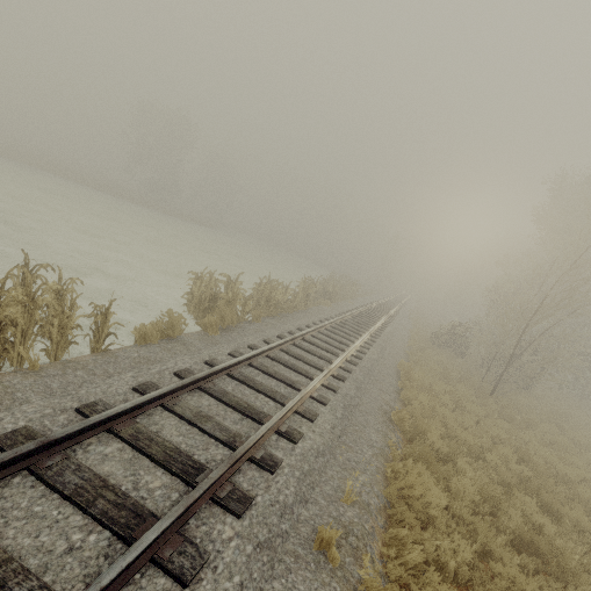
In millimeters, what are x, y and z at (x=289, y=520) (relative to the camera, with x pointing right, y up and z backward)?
(-70, -2750, -4363)

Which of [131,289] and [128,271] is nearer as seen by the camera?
[131,289]

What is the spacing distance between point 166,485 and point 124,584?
1.22 meters

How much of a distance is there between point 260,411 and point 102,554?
3447 mm

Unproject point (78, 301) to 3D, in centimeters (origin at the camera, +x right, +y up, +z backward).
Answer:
(-611, -20, -1051)

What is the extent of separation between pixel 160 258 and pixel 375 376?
46.7 feet

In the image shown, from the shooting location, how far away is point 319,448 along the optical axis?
20.0 feet

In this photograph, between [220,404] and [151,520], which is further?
[220,404]

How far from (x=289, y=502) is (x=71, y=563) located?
97.9 inches

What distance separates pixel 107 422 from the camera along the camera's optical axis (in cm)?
452

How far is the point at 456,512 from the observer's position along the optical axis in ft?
21.1

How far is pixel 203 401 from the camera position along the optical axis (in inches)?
239

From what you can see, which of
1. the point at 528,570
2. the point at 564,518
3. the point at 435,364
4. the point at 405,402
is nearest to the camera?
the point at 528,570

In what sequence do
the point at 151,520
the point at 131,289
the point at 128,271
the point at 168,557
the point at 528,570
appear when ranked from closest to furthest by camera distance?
the point at 168,557
the point at 151,520
the point at 528,570
the point at 131,289
the point at 128,271

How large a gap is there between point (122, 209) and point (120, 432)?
3429 centimetres

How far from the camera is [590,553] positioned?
6825 millimetres

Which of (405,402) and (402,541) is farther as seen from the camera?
(405,402)

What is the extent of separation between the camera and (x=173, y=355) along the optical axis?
7.64 m

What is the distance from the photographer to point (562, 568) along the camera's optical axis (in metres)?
5.94

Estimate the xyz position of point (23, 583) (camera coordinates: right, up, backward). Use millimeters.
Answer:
(-1971, -2096, -2593)

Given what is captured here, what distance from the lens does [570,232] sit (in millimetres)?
25230
